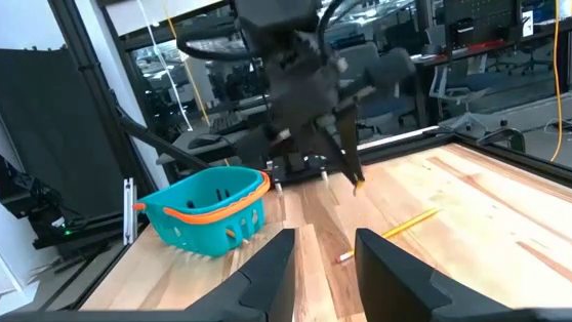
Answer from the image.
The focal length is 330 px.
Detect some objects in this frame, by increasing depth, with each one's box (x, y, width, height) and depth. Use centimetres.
teal plastic basket: [134, 167, 136, 89], 46.4 cm
black desk: [156, 125, 92, 40], 118.1 cm

